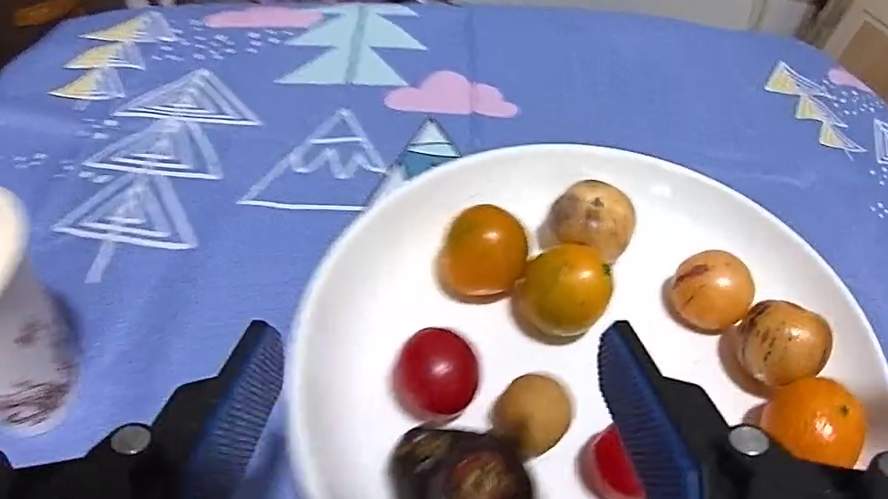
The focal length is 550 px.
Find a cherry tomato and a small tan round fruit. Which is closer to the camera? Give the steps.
Cherry tomato: at (435, 376), depth ≈ 17.7 cm
Small tan round fruit: at (713, 287), depth ≈ 21.7 cm
Depths: 17.7 < 21.7
Closer: cherry tomato
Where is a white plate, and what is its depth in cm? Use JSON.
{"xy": [375, 291], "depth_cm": 21.9}
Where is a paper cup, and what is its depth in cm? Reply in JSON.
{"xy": [2, 327], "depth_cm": 13.0}
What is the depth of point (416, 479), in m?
0.151
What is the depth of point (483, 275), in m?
0.221
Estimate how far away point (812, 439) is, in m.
0.150
